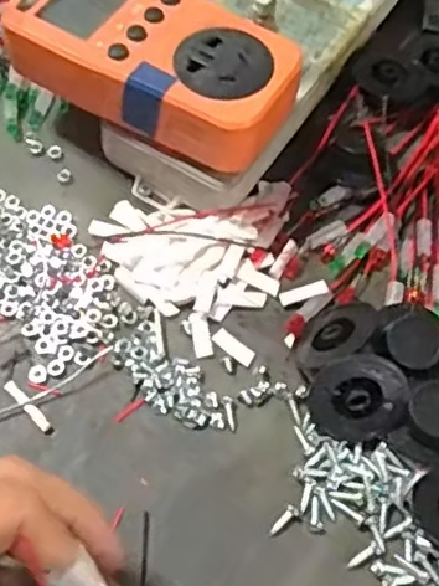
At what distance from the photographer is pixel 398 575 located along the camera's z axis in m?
0.282

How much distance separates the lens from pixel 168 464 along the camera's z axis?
0.298 meters

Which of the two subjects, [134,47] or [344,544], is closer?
[344,544]

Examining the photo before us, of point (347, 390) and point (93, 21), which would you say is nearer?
point (347, 390)

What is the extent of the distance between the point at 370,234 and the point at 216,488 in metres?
0.140

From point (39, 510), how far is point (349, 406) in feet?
0.441

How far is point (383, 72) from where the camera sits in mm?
399

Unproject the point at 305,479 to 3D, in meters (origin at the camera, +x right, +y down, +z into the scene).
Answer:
(0.034, 0.074, 0.297)

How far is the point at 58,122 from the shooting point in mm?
385

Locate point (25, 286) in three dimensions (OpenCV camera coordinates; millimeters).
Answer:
(-87, -3, 329)

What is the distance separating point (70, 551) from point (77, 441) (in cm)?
8.6

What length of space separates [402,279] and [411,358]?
0.156 ft

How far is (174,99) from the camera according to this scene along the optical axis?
0.312 metres

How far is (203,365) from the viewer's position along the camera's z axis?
31.8cm

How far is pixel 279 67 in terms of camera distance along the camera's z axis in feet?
1.055

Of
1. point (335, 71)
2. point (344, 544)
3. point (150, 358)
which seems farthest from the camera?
point (335, 71)

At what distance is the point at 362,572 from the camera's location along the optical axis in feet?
0.928

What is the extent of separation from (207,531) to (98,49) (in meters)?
0.206

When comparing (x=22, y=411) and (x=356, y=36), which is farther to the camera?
(x=356, y=36)

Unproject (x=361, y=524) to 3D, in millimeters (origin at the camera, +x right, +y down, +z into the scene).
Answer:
(55, 89, 290)

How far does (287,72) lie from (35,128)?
13.8 cm

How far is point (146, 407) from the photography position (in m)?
0.308

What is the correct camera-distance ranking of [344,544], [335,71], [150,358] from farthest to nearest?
[335,71] → [150,358] → [344,544]
